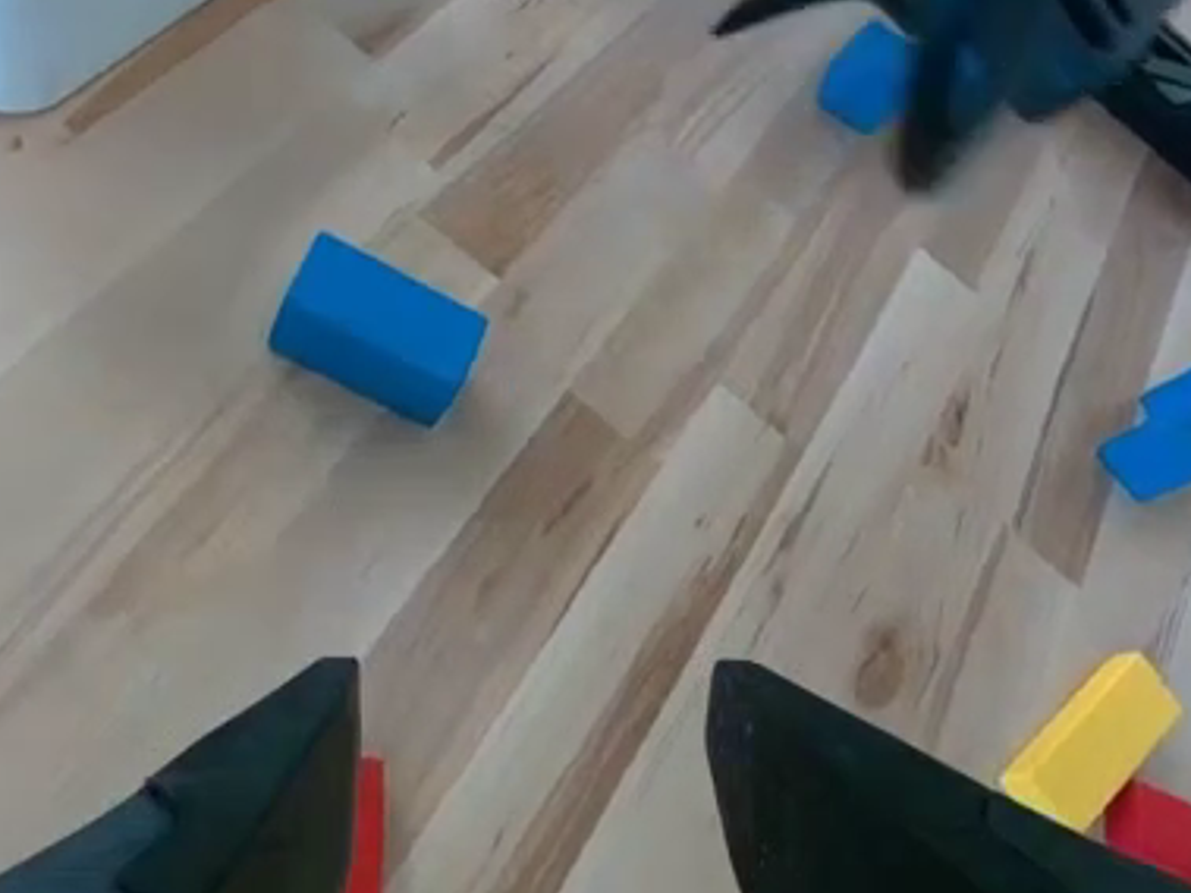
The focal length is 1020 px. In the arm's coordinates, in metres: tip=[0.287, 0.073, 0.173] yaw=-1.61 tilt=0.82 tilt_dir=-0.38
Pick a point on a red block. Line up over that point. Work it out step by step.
Red block: pixel (1167, 834)
Where the gripper would land: (257, 871)
Offset right in the picture ~ 0.331 m
Offset up in the picture ~ 0.022 m
Picture right, in the arm's axes = (cos(yaw), sin(yaw)) = (cos(-1.61), sin(-1.61)) = (-0.039, -0.999)
Picture up, in the arm's axes = (-sin(yaw), cos(yaw)) = (0.999, -0.039)
Move = offset right * picture right + offset up * picture up = 0.331 * (-0.039, -0.999) + 0.022 * (0.999, -0.039) = (0.009, -0.332) m
Target = tip + move = (0.287, 0.073) + (0.009, -0.332) = (0.296, -0.259) m
Distance to move = sqrt(0.009**2 + (-0.332)**2) = 0.332 m
Already lined up (within 0.02 m)? 0.332 >= 0.02, so no
